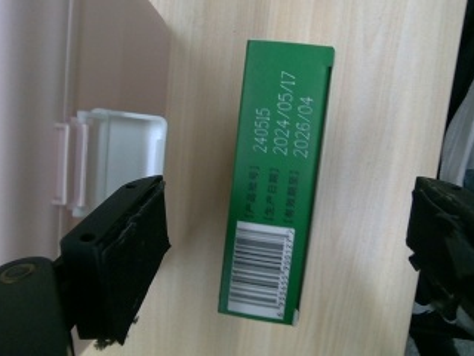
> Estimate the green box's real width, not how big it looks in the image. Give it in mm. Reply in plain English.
About 28 mm.
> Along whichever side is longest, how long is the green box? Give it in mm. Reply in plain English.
It comes to about 92 mm.
